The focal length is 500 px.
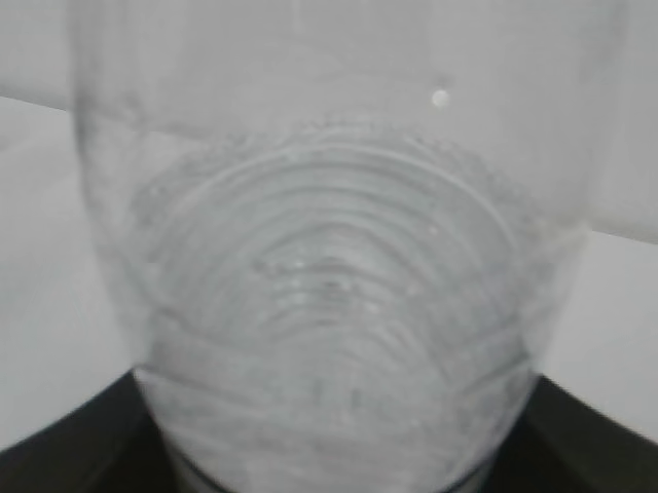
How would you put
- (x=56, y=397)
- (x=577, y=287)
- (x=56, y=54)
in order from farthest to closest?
(x=56, y=54)
(x=577, y=287)
(x=56, y=397)

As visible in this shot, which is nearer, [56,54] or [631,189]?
[631,189]

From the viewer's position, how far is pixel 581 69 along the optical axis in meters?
0.359

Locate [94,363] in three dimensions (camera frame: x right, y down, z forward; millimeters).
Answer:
(-141, 81, 302)

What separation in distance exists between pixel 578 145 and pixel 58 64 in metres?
0.534

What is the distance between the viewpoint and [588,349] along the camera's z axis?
0.316 m

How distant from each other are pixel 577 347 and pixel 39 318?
1.127ft

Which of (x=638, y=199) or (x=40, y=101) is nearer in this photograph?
(x=638, y=199)

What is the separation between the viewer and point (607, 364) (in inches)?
12.09

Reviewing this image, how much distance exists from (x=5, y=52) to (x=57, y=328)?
41.5 centimetres

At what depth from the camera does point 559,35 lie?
0.353 metres

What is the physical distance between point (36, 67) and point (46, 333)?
38.7 centimetres

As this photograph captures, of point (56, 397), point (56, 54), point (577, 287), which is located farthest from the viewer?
point (56, 54)

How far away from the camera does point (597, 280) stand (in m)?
0.368

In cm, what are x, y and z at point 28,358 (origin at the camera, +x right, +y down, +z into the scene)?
(-18.1, 7.8, 30.4)

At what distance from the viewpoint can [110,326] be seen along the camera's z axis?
327 mm

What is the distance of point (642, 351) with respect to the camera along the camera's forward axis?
315 mm

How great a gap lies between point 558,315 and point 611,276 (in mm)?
73

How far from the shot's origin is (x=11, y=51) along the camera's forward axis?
574mm

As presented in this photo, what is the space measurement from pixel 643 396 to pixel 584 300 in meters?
0.078

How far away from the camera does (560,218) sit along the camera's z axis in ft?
1.322

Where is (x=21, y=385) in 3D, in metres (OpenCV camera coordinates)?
(-0.176, 0.090, 0.288)

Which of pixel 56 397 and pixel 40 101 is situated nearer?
pixel 56 397
